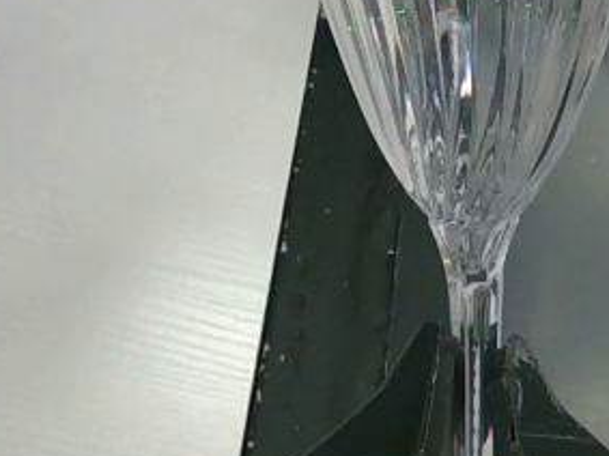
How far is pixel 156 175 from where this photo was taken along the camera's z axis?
430 mm

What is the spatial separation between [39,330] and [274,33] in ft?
0.684

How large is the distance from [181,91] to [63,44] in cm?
5.9

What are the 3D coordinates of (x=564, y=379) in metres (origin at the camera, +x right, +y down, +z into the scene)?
(0.146, 0.086, 0.456)

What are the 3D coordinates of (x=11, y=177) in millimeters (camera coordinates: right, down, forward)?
(-128, -22, 407)

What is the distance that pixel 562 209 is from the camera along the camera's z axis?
505 millimetres

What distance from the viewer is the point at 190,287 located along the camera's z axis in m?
0.413

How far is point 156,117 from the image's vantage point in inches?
17.44

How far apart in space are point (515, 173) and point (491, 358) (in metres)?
0.030

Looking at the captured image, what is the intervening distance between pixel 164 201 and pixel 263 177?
5.3 cm

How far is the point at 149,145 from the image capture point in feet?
1.428

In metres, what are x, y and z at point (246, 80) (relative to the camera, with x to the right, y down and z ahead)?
(-0.029, -0.079, 0.469)

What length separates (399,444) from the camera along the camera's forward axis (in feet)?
0.302

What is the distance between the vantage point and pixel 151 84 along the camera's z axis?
44.9 centimetres

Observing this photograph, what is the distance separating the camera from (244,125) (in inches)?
18.00

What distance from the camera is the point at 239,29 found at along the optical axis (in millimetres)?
481

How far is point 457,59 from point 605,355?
0.410m
